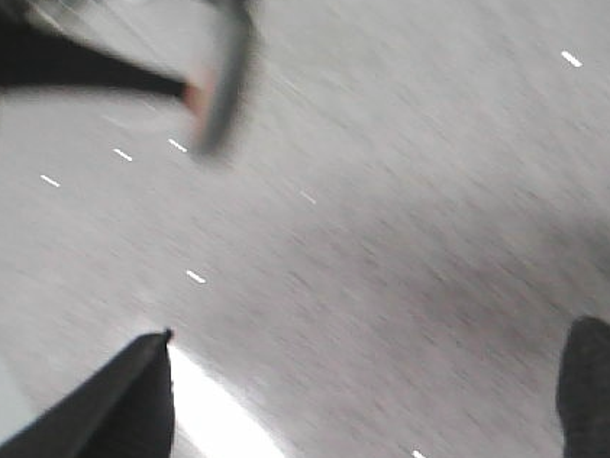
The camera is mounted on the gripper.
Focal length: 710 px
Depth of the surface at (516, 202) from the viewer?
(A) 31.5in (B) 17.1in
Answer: B
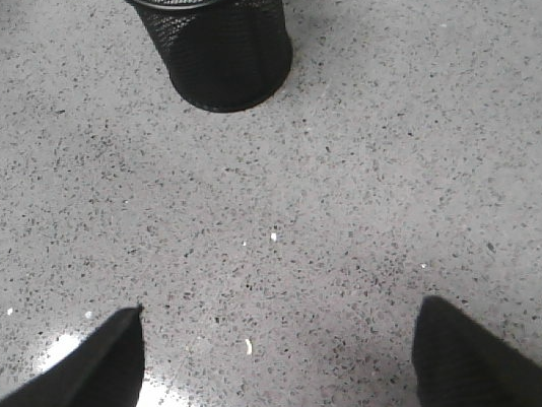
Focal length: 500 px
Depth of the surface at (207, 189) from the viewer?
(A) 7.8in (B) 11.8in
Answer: B
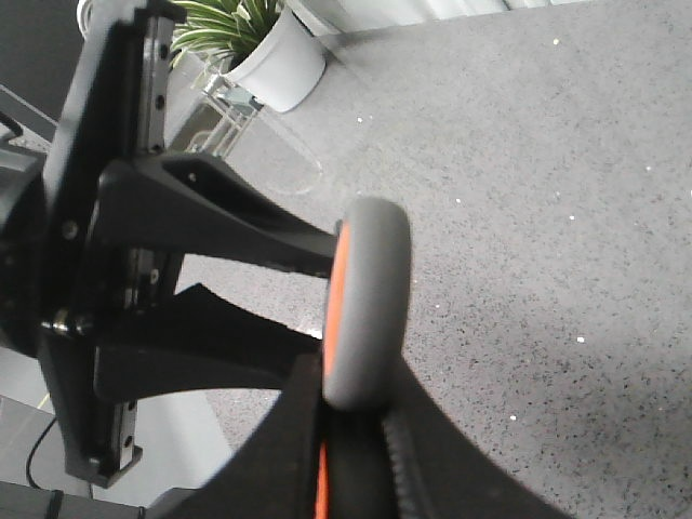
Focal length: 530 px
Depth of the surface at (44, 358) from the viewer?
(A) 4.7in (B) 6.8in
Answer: B
